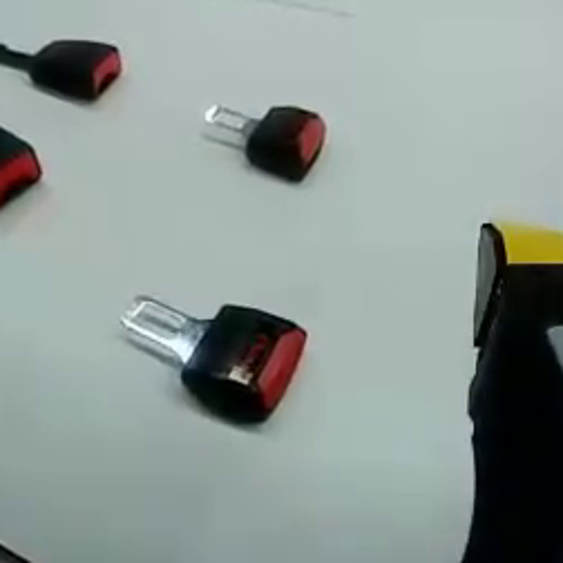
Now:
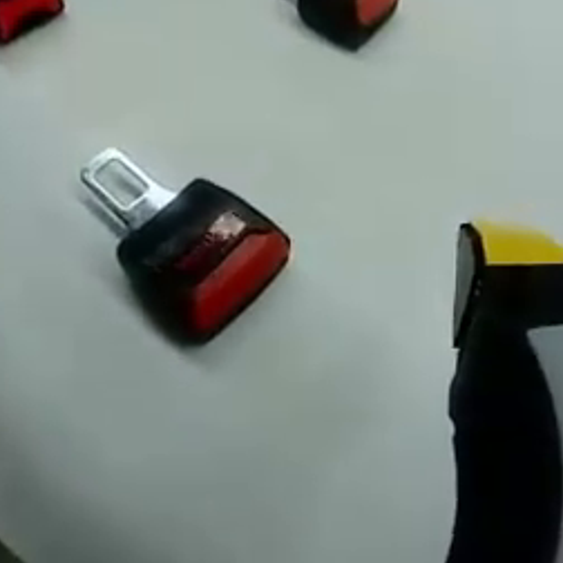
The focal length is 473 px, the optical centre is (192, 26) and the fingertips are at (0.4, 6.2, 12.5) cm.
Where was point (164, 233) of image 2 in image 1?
[215, 350]
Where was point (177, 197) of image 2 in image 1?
[213, 323]
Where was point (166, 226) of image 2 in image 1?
[214, 345]
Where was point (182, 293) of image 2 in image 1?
[246, 388]
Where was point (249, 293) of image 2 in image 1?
[288, 378]
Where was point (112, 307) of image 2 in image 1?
[184, 415]
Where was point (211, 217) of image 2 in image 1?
[248, 330]
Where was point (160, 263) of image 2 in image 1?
[225, 372]
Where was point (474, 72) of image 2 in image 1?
[398, 182]
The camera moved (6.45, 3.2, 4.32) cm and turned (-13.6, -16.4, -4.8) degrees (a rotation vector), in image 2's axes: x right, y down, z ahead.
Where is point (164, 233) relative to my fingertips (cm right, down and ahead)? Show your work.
In image 1: (215, 350)
Lens distortion: significant, but it mostly cancels in the depth
With the camera's turn undone = (215, 350) rotated by (13.6, 16.4, 4.8) degrees = (324, 222)
Shift in x = 324 - 164 = 160 px
Pixels from centre = 324 - 192 = 132 px
Depth = (focal length * move right - pixels from centre * move ahead) / shift = (473 * 6.45 - 132 * 4.32) / 160 = (3050.85 - 570.24) / 160 = 2480.61 / 160 = 15.5 cm
Right of the camera: about -1.0 cm
Down from the camera: about 7.3 cm
From the fingertips = (right, down, depth) - fingertips = (-1.0, 7.3, 15.5) - (0.4, 6.2, 12.5) = (-1.4, 1.1, 3.0) cm
If I closed now, would that point be between the fingertips? no
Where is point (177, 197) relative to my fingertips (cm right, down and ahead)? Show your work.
In image 1: (213, 323)
Lens distortion: significant, but it mostly cancels in the depth
With the camera's turn undone = (213, 323) rotated by (13.6, 16.4, 4.8) degrees = (325, 200)
Shift in x = 325 - 177 = 148 px
Pixels from centre = 325 - 192 = 133 px
Depth = (focal length * move right - pixels from centre * move ahead) / shift = (473 * 6.45 - 133 * 4.32) / 148 = (3050.85 - 574.56) / 148 = 2476.29 / 148 = 16.7 cm
Right of the camera: about -0.6 cm
Down from the camera: about 6.4 cm
From the fingertips = (right, down, depth) - fingertips = (-0.6, 6.4, 16.7) - (0.4, 6.2, 12.5) = (-1.0, 0.2, 4.2) cm
If I closed now, would that point be between the fingertips? no
